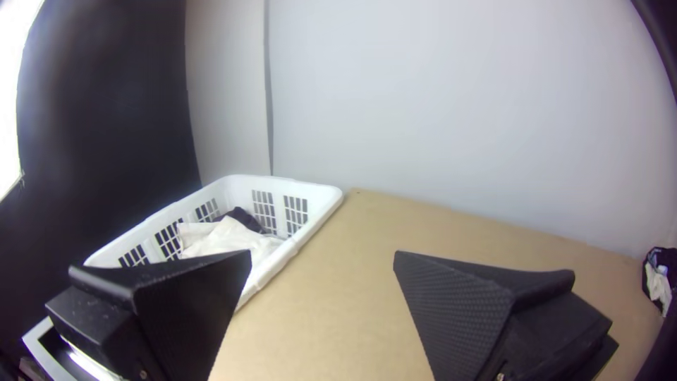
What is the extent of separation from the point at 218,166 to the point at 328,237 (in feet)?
2.889

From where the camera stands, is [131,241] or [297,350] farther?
[131,241]

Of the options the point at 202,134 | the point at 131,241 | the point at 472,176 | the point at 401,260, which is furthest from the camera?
the point at 202,134

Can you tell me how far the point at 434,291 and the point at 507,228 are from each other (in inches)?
21.02

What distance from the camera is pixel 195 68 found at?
93.9cm

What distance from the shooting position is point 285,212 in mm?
677

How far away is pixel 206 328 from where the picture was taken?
6.6cm

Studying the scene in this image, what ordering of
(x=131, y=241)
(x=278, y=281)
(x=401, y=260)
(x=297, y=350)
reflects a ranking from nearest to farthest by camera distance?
(x=401, y=260) → (x=297, y=350) → (x=278, y=281) → (x=131, y=241)

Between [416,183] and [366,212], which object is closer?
[366,212]

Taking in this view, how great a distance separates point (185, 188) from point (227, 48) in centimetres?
75.1

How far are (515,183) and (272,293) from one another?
0.640m

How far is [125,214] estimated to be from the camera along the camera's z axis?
83.6cm

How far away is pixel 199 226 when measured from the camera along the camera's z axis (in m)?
0.612

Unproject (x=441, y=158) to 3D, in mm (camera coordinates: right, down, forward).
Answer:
(321, -99, 594)

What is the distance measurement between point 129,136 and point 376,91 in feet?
3.318

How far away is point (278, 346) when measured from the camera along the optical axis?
0.246 meters

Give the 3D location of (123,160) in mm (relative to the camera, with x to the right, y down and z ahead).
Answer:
(-862, -152, 794)

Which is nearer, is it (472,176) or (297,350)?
(297,350)

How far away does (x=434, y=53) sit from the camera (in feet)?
1.601

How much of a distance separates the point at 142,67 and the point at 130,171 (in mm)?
472

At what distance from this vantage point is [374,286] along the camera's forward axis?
1.087ft

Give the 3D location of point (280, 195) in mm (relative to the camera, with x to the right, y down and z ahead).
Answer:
(-114, 1, 667)

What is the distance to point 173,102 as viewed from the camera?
38.24 inches
